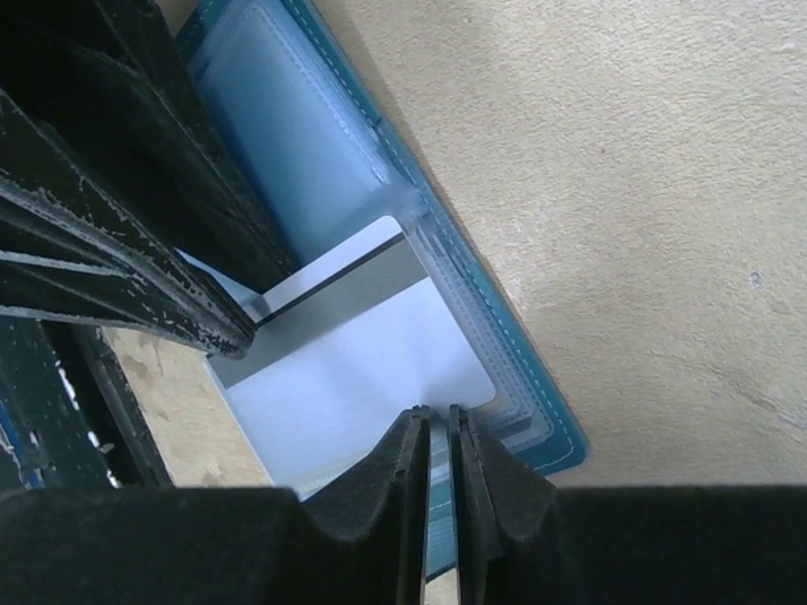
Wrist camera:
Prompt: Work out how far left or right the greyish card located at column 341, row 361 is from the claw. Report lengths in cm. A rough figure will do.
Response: Seen from the wrist camera, the greyish card located at column 341, row 361 is offset from the fingertips by 3 centimetres to the left.

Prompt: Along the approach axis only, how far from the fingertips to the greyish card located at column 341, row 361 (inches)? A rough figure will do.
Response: The forward distance from the fingertips along the gripper's pointing direction to the greyish card located at column 341, row 361 is 1 inch.

